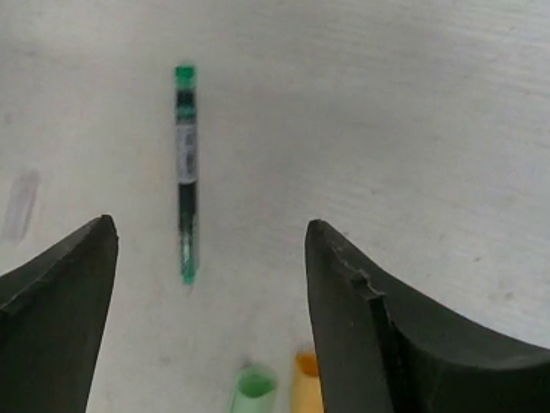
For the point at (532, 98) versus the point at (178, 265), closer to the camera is the point at (532, 98).
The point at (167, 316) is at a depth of 33.0 cm.
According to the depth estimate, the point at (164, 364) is 34.0 cm from the camera.
